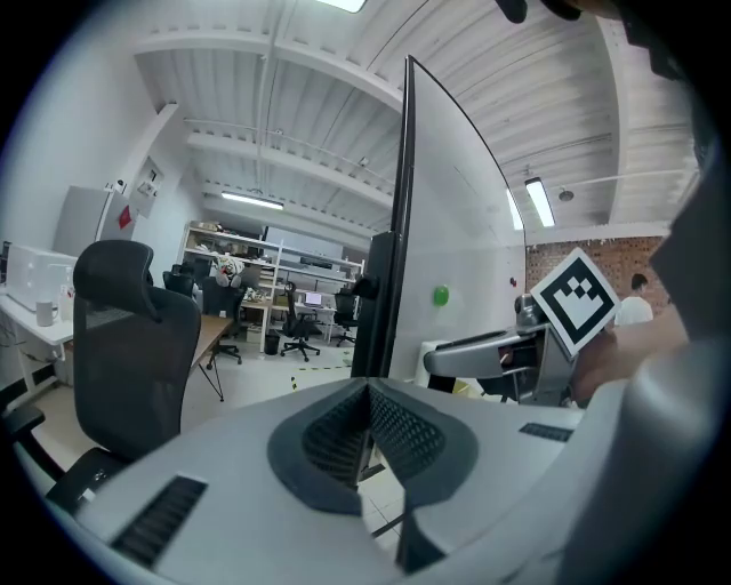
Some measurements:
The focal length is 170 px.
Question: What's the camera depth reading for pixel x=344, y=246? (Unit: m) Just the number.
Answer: 4.79

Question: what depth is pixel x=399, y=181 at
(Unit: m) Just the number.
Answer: 0.20

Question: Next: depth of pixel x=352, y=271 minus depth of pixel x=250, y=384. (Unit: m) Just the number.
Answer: 3.23

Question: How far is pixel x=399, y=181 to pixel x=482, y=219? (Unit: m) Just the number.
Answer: 0.30

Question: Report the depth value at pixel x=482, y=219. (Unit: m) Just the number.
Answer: 0.36

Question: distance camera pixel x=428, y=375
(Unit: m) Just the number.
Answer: 0.17

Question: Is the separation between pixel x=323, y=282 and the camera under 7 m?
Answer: yes

